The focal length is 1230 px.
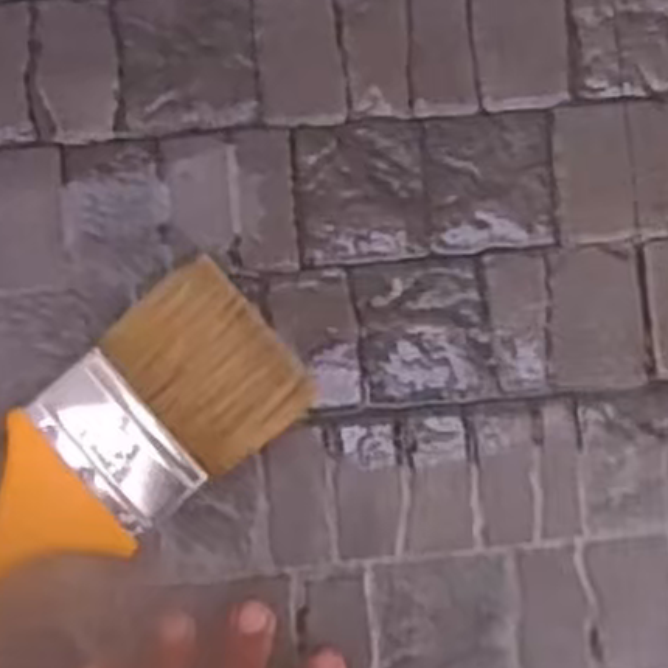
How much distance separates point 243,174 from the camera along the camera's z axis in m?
0.515

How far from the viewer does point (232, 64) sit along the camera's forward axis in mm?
514

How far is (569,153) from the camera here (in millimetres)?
531

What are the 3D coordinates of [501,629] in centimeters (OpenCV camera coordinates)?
(7.0, 12.4, 52.2)

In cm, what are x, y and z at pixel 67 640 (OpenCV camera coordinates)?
(-10.7, 12.3, 49.6)

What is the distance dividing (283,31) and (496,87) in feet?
0.310

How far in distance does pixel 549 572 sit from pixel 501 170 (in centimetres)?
17.1

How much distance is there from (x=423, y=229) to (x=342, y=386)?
0.075 m

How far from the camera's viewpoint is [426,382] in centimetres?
52.1

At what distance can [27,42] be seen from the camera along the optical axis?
50.8 cm

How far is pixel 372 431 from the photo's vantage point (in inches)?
20.39

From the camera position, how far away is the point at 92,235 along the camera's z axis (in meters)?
0.508

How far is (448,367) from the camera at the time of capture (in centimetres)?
52.1

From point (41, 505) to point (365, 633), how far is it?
0.144 meters

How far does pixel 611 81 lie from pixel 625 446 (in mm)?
157

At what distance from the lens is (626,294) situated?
1.746ft

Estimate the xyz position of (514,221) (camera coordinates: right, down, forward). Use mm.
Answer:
(77, -48, 528)

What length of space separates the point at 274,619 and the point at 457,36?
0.257m
